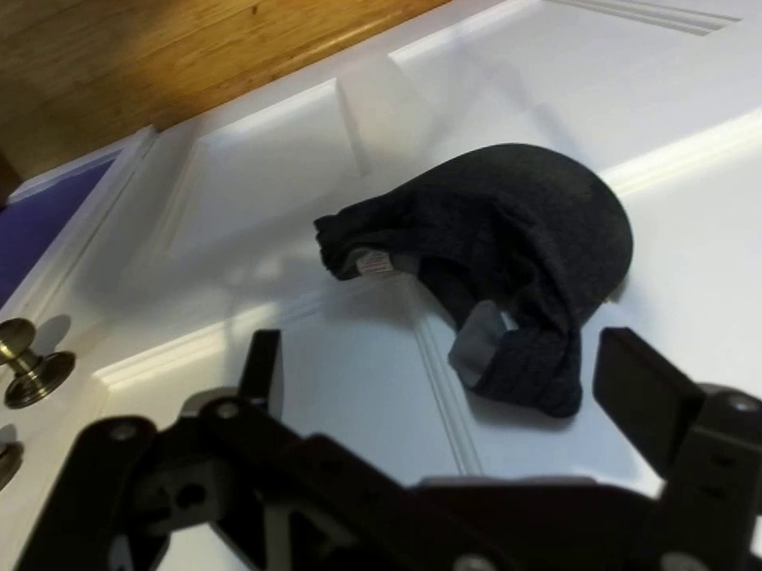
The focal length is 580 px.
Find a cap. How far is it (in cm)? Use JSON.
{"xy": [525, 226], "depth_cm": 32.1}
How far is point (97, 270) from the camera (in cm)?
74.2
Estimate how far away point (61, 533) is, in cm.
8.4
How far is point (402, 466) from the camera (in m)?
0.316
